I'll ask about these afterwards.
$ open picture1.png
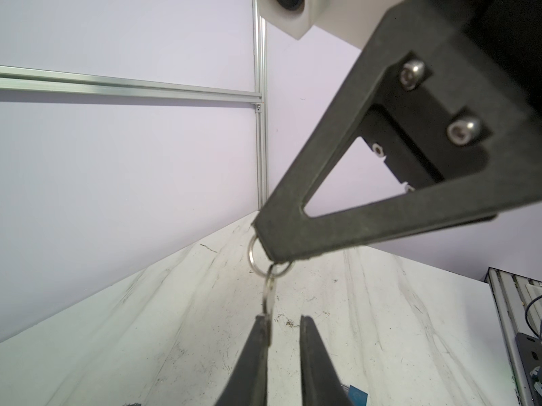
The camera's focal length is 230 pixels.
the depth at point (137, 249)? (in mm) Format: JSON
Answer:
{"value_mm": 583}
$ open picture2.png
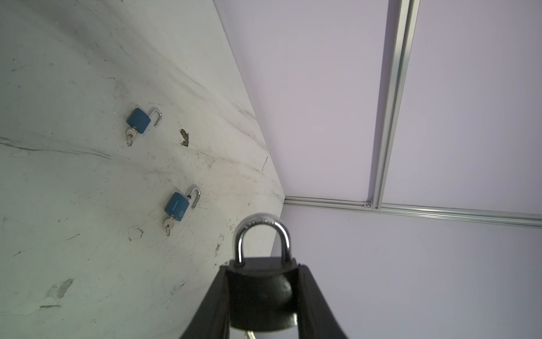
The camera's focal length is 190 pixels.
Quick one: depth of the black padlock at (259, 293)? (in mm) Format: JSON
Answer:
{"value_mm": 82}
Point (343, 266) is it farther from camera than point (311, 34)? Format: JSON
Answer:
{"value": true}
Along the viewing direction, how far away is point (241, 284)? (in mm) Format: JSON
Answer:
{"value_mm": 84}
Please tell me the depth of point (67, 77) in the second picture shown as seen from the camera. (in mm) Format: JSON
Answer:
{"value_mm": 209}
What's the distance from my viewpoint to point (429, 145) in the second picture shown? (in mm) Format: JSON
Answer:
{"value_mm": 567}
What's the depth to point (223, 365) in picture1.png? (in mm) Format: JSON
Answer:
{"value_mm": 363}
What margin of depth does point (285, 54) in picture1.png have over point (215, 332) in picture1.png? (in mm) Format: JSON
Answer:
{"value_mm": 296}
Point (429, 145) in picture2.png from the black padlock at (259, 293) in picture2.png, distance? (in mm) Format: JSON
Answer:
{"value_mm": 671}
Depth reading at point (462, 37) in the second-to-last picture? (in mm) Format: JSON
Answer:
{"value_mm": 58}
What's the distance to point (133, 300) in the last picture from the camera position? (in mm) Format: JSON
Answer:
{"value_mm": 280}
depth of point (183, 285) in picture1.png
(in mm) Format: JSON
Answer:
{"value_mm": 526}
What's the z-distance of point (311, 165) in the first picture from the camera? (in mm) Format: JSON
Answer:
{"value_mm": 71}
